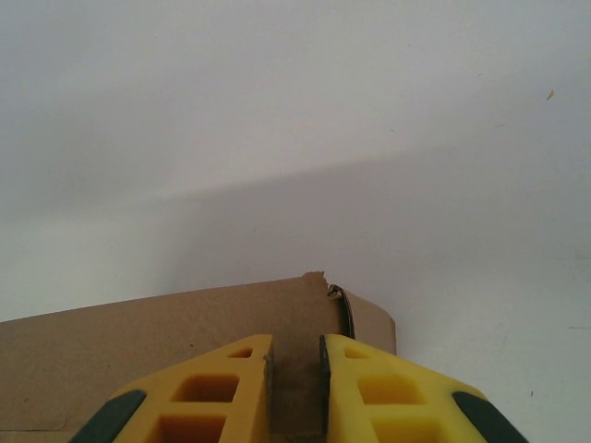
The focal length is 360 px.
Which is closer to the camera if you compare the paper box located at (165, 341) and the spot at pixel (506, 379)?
the paper box located at (165, 341)
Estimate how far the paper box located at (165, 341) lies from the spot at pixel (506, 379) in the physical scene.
15.2 centimetres
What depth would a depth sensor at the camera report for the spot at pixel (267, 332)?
10.3 centimetres
